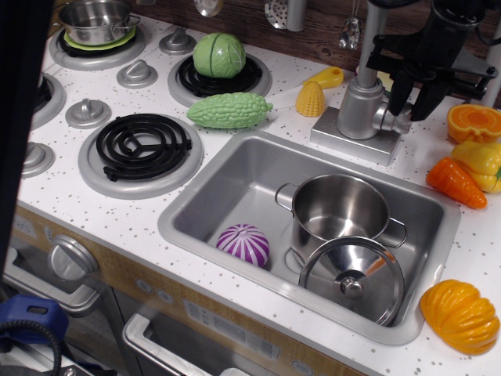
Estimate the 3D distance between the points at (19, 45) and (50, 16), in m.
0.011
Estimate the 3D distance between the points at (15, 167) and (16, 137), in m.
0.009
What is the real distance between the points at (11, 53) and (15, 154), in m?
0.029
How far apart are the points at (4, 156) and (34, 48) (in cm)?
3.1
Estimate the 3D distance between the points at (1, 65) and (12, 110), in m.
0.013
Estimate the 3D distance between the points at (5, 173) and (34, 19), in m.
0.044
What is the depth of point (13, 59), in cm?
12.0
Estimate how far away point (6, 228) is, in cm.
14.3
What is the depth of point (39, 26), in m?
0.120
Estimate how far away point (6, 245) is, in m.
0.147
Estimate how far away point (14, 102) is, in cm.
12.5
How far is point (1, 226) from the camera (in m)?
0.142
